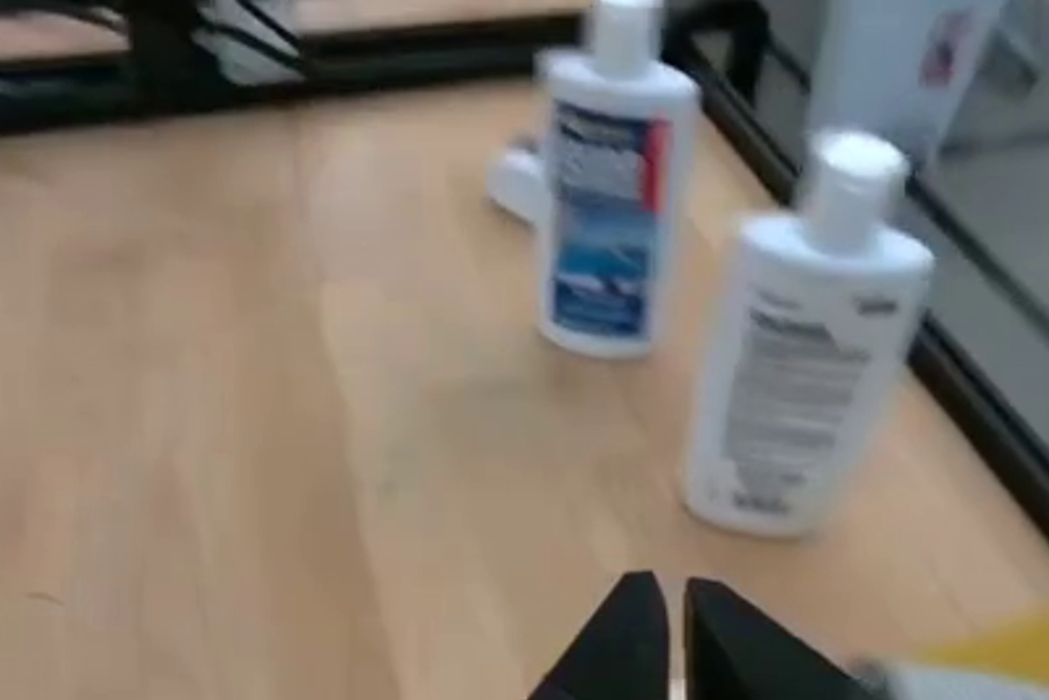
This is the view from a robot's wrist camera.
Query: Tell me if the white cap at (x=856, y=182) would slide into a 50 mm opening without touching the sides. (yes/no)
Result: Yes
Query: Tell me if the white bottle at (x=819, y=313) would slide into a 50 mm opening without touching the sides. (yes/no)
Result: No
Query: What is the distance between the white cap at (x=856, y=182) and the white bottle at (x=819, y=313), measured point to point?
Result: Roughly 48 mm.
